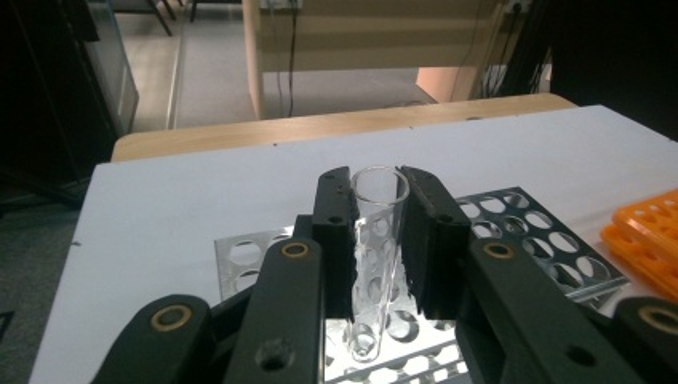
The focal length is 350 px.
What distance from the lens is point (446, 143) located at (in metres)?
0.48

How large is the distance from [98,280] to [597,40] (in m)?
1.55

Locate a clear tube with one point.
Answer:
(373, 264)

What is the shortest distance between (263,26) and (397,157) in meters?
1.22

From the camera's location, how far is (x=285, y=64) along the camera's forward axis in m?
1.51

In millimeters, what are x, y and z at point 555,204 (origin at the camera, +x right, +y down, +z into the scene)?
(246, 13, 392)

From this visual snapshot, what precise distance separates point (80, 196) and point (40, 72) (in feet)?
1.43

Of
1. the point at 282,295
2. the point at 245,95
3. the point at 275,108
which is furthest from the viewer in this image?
the point at 245,95

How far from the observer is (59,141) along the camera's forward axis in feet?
3.79

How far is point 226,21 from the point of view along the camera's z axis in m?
3.44

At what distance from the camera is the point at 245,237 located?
222mm

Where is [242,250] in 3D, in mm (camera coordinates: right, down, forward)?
(-62, 37, 222)

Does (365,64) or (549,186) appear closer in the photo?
(549,186)

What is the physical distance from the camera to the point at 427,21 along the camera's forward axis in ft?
5.00

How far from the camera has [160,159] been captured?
1.325ft

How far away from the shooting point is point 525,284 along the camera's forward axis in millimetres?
64

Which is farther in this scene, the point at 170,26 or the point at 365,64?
the point at 170,26
